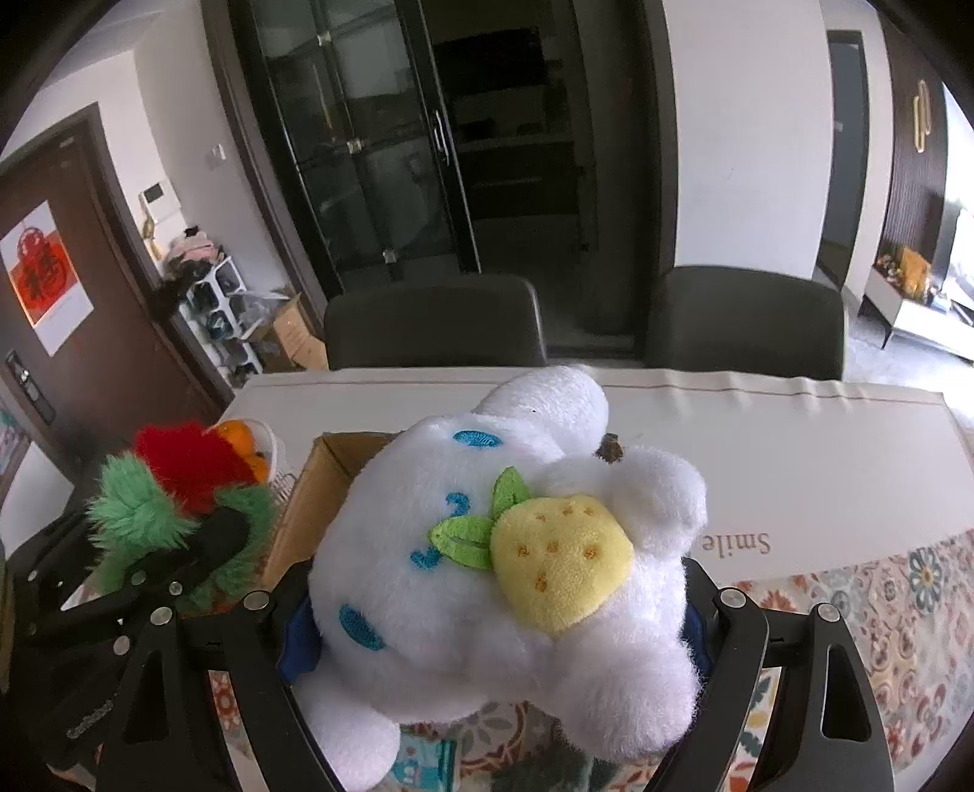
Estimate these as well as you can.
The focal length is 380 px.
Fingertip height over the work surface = 0.231 meters.
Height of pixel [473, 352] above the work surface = 0.018 meters.
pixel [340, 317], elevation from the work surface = 0.083 meters.
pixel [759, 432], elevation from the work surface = 0.000 meters.
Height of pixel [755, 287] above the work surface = 0.088 meters.
